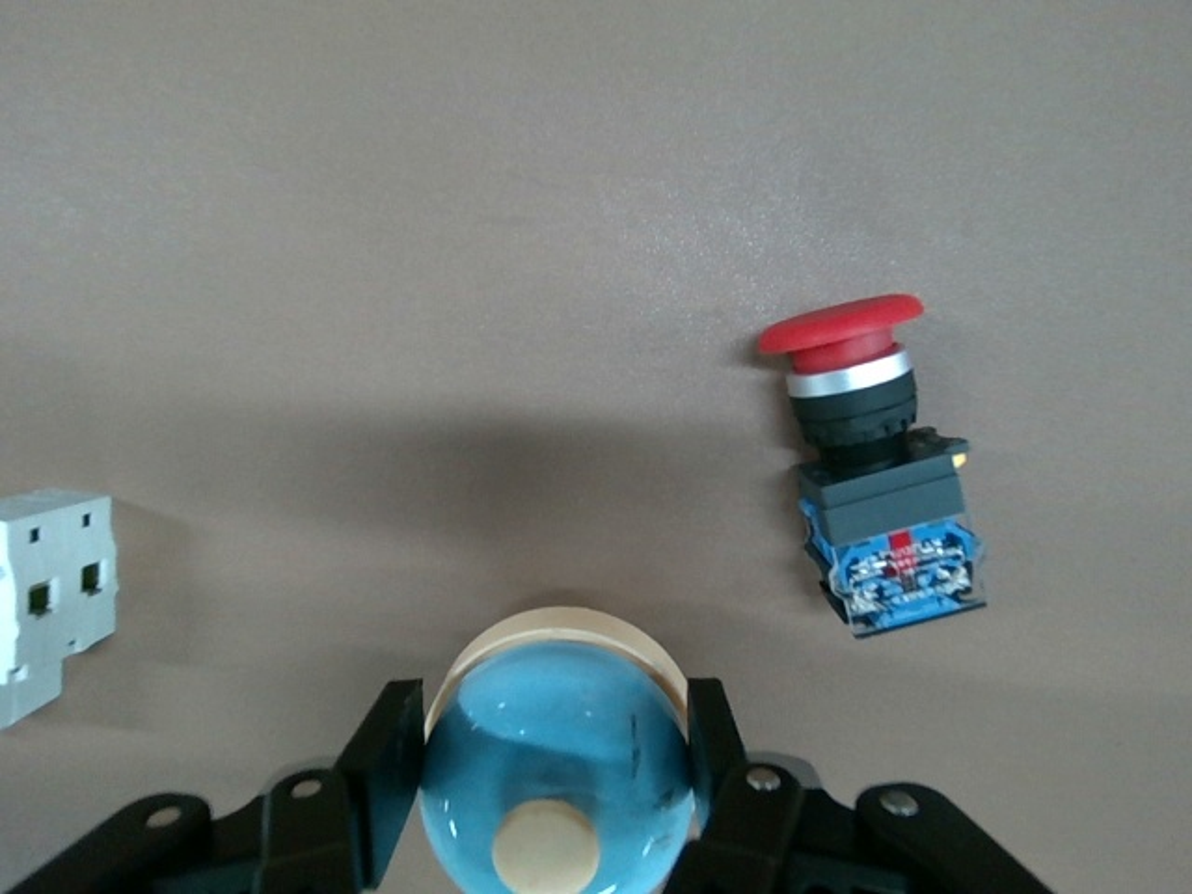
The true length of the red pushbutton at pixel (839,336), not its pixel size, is 0.032 m.
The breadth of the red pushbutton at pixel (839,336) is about 0.014 m.
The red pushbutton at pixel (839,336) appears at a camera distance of 0.160 m.
